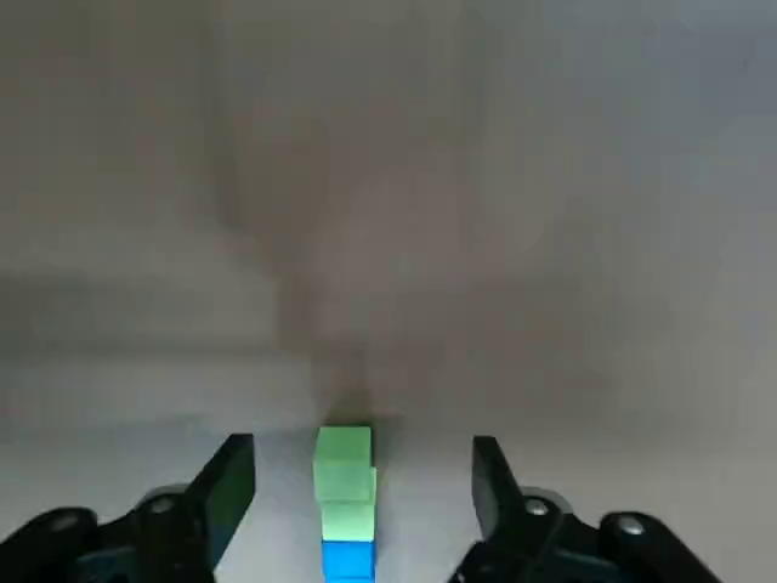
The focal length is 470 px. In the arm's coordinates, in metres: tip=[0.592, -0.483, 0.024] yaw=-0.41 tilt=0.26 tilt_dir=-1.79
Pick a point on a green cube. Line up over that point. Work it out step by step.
Green cube: pixel (344, 448)
Spot straight below the gripper: (366, 408)
Offset right in the image: about -0.007 m
Offset up in the image: about -0.006 m
Image right, in the arm's axes = (cos(yaw), sin(yaw)) = (cos(-0.41), sin(-0.41)) = (0.917, -0.399)
Image up, in the arm's axes = (-sin(yaw), cos(yaw)) = (0.399, 0.917)
Move = offset right * image right + offset up * image up = -0.007 * (0.917, -0.399) + (-0.006) * (0.399, 0.917) = (-0.009, -0.003) m
Goal = tip + move = (0.592, -0.483) + (-0.009, -0.003) = (0.583, -0.486) m
Length of the move = sqrt((-0.009)^2 + (-0.003)^2) = 0.009 m
Lined up before moving (within 0.02 m)? 0.009 < 0.02, so yes
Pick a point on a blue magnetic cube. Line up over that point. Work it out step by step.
Blue magnetic cube: pixel (346, 559)
Spot straight below the gripper: (366, 408)
Offset right in the image: about -0.009 m
Offset up in the image: about -0.057 m
Image right, in the arm's axes = (cos(yaw), sin(yaw)) = (cos(-0.41), sin(-0.41)) = (0.917, -0.399)
Image up, in the arm's axes = (-sin(yaw), cos(yaw)) = (0.399, 0.917)
Move = offset right * image right + offset up * image up = -0.009 * (0.917, -0.399) + (-0.057) * (0.399, 0.917) = (-0.031, -0.049) m
Goal = tip + move = (0.592, -0.483) + (-0.031, -0.049) = (0.561, -0.532) m
Length of the move = sqrt((-0.031)^2 + (-0.049)^2) = 0.058 m
Lined up before moving (within 0.02 m)? 0.058 >= 0.02, so no
